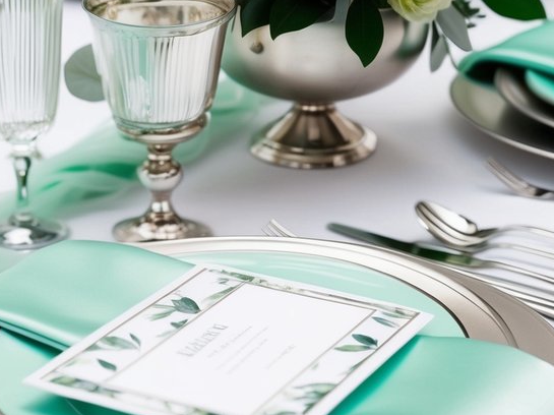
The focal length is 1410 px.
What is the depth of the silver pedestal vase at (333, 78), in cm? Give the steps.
Edge pixels: (223, 51), (423, 51)
Actual span ≈ 15.2 cm
Span in pixels = 423 - 223 = 200 px
Depth = focal length * actual span / span in pixels = 1410 * 15.2 / 200 = 107.2 cm
